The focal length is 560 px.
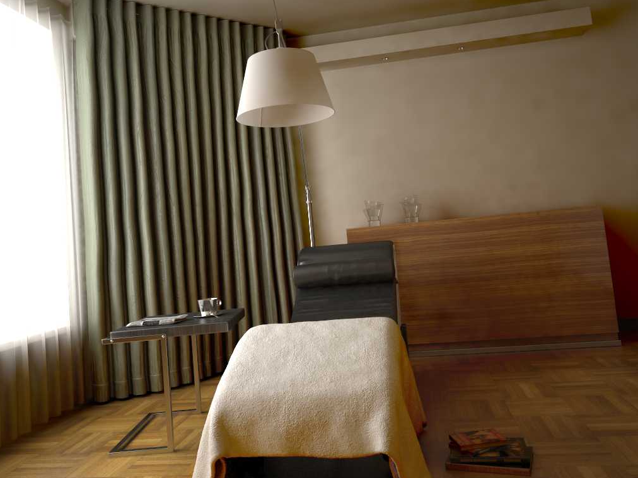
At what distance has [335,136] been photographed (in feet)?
14.2

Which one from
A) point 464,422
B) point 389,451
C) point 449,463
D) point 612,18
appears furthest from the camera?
point 612,18

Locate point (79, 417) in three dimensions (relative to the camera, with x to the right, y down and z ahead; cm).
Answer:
(-130, 96, 311)

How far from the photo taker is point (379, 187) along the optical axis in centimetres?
427

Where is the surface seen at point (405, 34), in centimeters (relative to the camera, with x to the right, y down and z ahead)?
(63, -151, 399)

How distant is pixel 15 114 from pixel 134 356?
153cm

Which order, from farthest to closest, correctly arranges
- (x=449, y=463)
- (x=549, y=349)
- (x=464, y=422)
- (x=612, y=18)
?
(x=612, y=18), (x=549, y=349), (x=464, y=422), (x=449, y=463)

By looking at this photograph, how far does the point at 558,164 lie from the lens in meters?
4.05

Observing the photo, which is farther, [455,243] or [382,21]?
[382,21]

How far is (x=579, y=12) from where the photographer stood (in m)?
3.79

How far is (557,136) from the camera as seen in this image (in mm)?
4052

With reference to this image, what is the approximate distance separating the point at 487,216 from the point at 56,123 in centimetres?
273

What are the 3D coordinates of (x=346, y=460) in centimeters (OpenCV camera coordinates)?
(10, 83, 218)

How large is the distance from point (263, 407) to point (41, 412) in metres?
1.68

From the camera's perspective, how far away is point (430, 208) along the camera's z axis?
4.21 m

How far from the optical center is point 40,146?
301cm

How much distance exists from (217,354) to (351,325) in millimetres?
1884

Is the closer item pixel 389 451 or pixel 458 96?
pixel 389 451

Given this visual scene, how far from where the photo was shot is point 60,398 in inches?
119

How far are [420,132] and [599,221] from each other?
4.56 feet

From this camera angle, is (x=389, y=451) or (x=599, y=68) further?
(x=599, y=68)

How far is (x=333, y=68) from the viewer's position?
4.29 m

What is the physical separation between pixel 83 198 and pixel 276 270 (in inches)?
54.5
